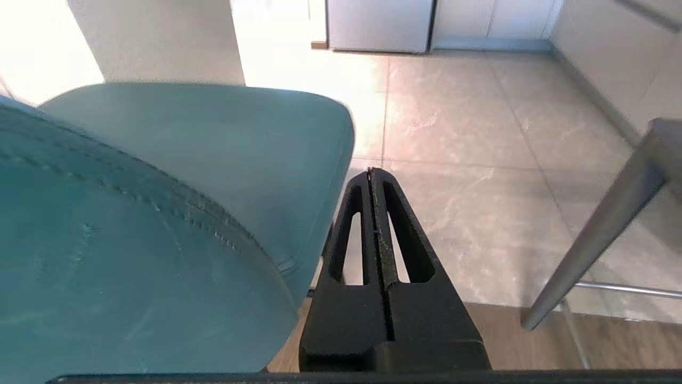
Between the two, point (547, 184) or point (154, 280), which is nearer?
point (154, 280)

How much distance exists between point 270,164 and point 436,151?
1167 millimetres

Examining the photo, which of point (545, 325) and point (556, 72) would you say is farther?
point (556, 72)

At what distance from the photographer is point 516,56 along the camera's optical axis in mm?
2094

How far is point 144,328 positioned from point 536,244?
1116 millimetres

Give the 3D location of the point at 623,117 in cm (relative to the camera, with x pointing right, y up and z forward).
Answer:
(114.3, 31.1, 138.7)

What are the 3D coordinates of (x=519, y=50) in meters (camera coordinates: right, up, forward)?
(1.108, 0.898, 2.142)

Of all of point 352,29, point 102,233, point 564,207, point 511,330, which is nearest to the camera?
point 102,233

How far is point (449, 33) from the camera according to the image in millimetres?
2133

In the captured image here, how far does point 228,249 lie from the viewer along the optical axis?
154 millimetres

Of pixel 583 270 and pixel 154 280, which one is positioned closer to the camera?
pixel 154 280

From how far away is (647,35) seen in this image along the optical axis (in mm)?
1297

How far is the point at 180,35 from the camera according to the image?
2.715 feet

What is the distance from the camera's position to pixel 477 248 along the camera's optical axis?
1024 millimetres

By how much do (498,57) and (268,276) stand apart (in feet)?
7.58

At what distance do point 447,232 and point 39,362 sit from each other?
104.9 cm

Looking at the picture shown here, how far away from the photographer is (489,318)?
859mm

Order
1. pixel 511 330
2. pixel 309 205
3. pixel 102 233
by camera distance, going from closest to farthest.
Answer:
pixel 102 233 → pixel 309 205 → pixel 511 330

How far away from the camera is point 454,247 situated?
40.50 inches

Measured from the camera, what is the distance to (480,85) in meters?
1.83

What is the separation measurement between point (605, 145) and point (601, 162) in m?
0.14

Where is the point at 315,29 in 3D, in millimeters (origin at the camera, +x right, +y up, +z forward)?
(-176, 1046, 2178)

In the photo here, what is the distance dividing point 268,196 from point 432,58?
206.4 cm
